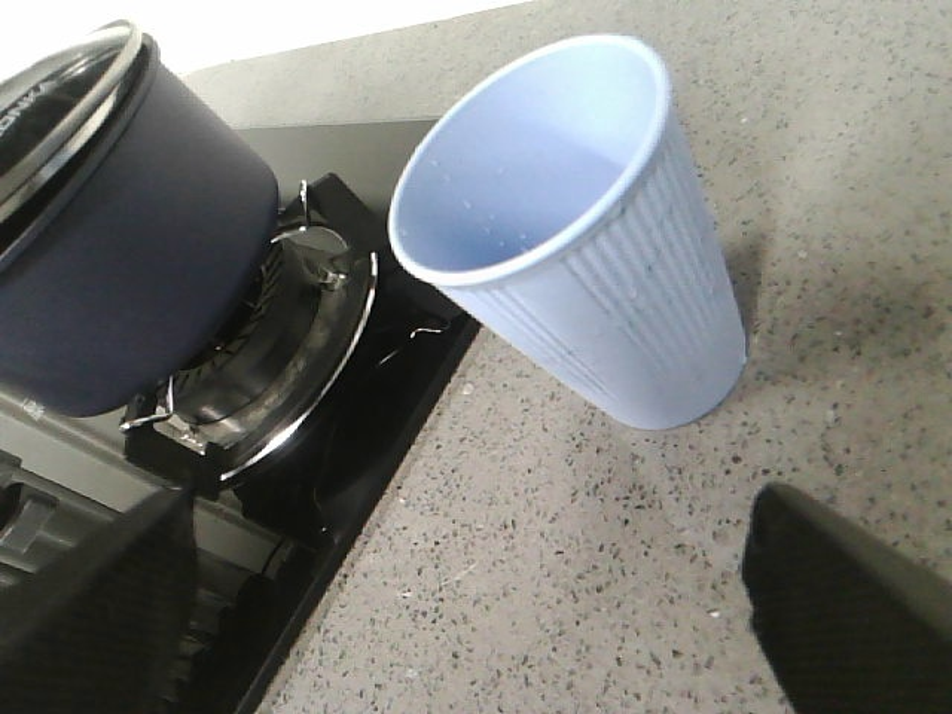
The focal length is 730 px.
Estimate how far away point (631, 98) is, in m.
0.19
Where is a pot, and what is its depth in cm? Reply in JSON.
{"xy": [140, 207], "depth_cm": 28.1}
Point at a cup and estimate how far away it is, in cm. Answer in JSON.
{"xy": [546, 204], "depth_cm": 22.6}
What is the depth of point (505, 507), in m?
0.27
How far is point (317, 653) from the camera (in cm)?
27.6
